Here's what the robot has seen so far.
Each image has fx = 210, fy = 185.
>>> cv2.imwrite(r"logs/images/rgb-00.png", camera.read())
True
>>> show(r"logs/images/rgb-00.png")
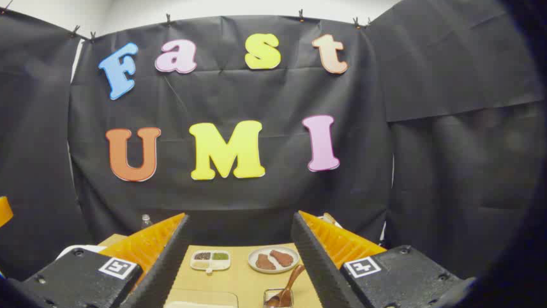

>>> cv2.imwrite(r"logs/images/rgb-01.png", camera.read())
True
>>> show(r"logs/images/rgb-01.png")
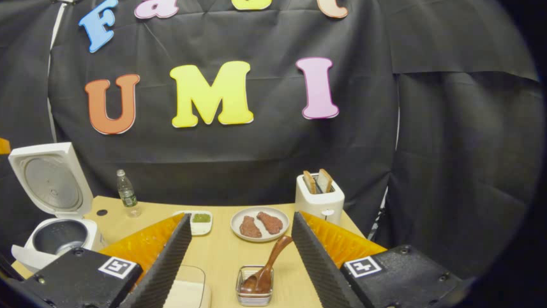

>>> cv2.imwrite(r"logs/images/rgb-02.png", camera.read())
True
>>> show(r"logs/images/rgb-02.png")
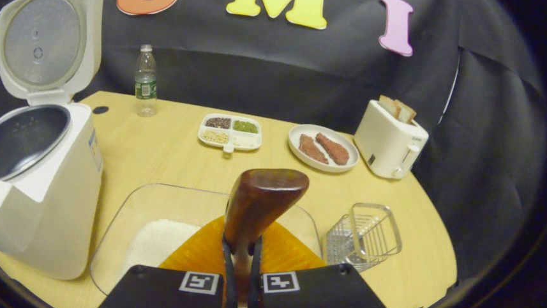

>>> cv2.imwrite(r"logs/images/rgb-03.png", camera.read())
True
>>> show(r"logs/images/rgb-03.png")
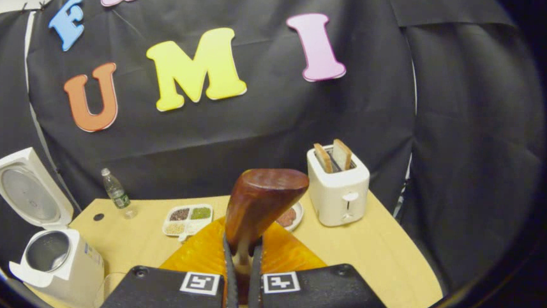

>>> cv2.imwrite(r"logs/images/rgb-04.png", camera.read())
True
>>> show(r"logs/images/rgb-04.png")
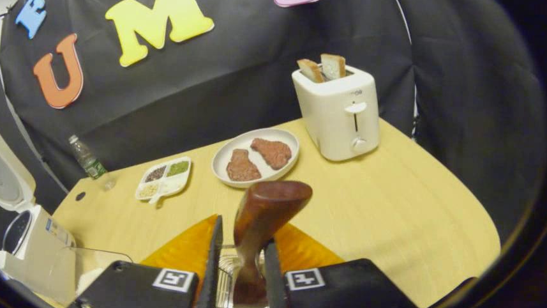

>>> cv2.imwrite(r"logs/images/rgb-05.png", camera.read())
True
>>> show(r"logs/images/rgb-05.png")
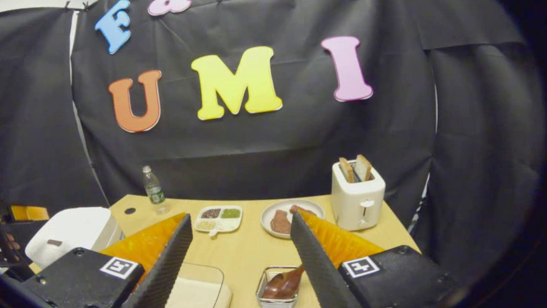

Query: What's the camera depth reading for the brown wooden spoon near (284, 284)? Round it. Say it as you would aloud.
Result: Thirty centimetres.
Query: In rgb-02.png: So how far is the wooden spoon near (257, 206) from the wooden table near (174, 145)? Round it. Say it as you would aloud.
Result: Forty-one centimetres.
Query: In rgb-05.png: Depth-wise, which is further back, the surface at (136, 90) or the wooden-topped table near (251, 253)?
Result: The surface at (136, 90).
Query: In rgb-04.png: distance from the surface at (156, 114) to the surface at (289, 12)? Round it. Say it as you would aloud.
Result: Sixty centimetres.
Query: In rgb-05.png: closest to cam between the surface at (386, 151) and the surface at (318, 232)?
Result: The surface at (318, 232).
